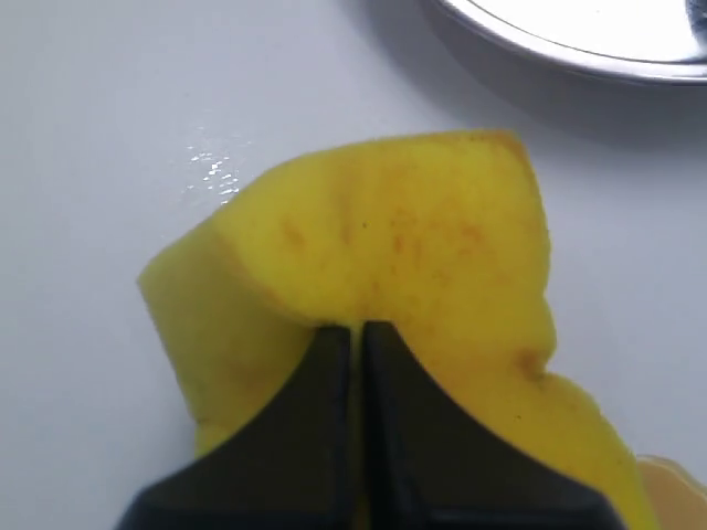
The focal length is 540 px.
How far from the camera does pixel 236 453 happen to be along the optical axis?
6.7 centimetres

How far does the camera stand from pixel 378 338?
10.6 centimetres

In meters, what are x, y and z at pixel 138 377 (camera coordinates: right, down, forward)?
(-0.088, 0.057, 0.227)

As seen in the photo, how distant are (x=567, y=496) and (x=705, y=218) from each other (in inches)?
7.48

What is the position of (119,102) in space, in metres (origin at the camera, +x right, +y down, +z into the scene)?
(-0.107, -0.064, 0.253)

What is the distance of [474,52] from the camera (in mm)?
232

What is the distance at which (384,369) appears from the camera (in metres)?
0.094

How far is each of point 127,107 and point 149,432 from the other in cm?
14.3

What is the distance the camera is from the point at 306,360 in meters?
0.097

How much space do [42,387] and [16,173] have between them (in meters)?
0.098

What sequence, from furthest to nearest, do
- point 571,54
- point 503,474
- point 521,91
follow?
point 521,91
point 571,54
point 503,474

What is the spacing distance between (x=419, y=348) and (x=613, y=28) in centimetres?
16.9

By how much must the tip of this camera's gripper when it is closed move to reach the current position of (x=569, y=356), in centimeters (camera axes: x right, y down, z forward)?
(7.9, 1.1, 8.4)

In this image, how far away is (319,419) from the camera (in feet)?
0.253

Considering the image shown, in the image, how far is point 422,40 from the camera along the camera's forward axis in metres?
0.236

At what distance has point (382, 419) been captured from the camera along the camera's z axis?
0.263 feet

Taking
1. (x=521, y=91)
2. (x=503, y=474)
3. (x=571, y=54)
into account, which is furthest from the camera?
(x=521, y=91)

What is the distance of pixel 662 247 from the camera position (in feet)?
0.676

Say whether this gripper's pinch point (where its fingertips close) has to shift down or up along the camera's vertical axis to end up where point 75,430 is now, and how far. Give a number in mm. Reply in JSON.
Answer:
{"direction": "down", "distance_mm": 46}

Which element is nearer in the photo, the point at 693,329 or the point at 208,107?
the point at 693,329

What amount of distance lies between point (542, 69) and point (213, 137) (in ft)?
0.471

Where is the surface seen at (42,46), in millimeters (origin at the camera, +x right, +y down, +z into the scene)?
(-149, -94, 265)

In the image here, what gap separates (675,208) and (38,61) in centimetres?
28.9

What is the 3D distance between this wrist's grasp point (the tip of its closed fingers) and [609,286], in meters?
0.129

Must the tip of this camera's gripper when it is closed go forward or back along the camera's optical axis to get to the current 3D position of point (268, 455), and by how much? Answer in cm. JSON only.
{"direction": "back", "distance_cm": 5.3}

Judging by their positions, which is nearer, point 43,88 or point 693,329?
point 693,329
